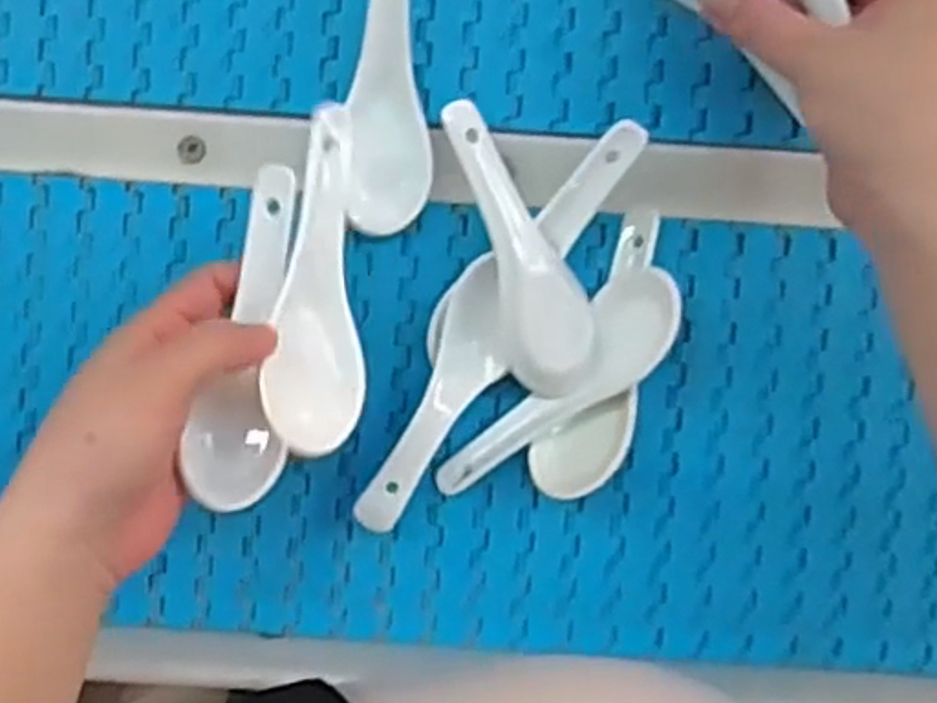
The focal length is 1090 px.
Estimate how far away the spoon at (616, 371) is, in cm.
44.8
